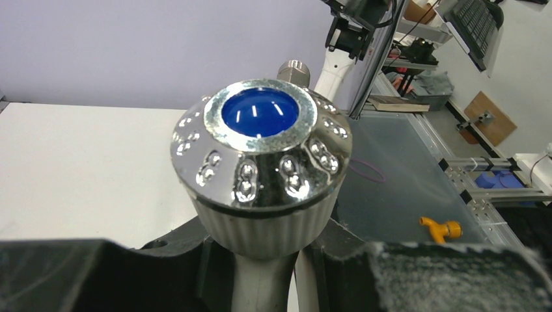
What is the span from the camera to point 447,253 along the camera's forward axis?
0.033 meters

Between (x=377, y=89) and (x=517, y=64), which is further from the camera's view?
(x=517, y=64)

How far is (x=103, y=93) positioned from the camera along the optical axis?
815mm

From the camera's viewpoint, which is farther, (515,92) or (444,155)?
(515,92)

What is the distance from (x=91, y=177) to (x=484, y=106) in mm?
2794

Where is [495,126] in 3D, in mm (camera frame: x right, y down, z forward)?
(1761, -269, 2286)

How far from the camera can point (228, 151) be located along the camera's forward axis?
0.061 m

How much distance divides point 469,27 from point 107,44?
864 millimetres

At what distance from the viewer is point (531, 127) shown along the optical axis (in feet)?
6.691

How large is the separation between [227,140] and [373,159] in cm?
81.0

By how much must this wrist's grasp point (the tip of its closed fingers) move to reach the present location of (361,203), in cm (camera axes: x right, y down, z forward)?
(20.8, 9.3, 55.2)

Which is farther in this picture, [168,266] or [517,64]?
[517,64]

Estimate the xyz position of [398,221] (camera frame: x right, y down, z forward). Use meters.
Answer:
(0.286, 0.150, 0.681)

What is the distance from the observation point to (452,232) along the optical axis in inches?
25.70

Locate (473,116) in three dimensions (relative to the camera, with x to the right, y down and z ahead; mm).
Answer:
(1697, -379, 2449)

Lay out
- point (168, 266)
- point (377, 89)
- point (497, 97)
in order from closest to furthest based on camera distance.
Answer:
point (168, 266), point (377, 89), point (497, 97)

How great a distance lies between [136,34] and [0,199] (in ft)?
1.540

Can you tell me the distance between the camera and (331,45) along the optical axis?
0.598 metres

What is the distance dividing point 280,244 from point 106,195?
0.653 m

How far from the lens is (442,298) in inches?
1.18

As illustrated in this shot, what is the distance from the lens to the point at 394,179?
777mm

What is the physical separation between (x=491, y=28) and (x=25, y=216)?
1.146 m

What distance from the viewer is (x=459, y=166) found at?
0.839 meters

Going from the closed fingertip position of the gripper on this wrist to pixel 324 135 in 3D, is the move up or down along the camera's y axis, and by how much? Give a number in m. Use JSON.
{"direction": "up", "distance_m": 0.022}

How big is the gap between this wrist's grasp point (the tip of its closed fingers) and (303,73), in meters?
0.071

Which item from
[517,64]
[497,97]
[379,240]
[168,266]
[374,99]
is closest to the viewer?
[168,266]

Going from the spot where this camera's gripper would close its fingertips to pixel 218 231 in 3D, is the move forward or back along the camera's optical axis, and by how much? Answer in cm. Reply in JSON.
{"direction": "back", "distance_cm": 8.1}
